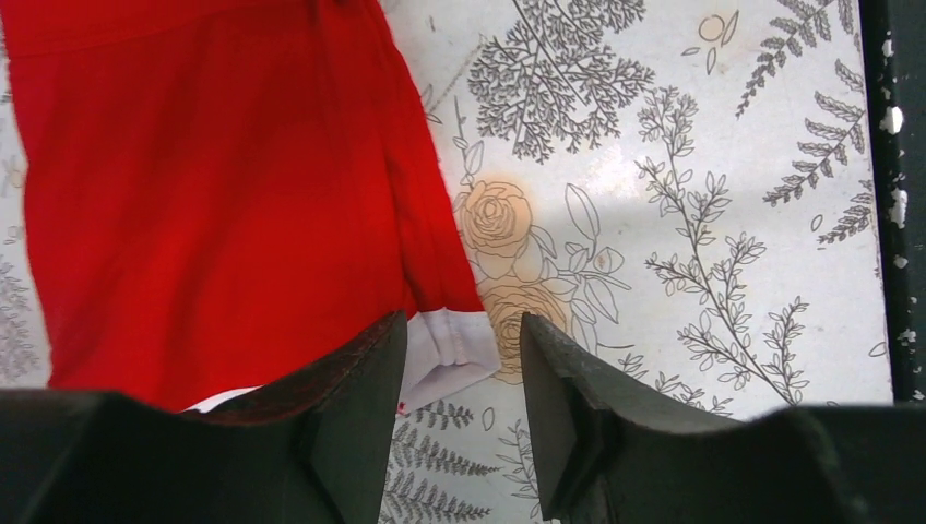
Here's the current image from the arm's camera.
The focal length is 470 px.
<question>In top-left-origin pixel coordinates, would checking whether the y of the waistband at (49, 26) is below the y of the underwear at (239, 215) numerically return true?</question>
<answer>yes</answer>
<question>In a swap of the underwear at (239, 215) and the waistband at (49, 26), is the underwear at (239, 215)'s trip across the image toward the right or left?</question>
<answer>left</answer>
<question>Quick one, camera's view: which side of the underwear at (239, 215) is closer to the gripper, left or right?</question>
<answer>right</answer>
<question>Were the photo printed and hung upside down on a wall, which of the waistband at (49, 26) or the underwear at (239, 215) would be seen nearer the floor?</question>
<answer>the waistband</answer>
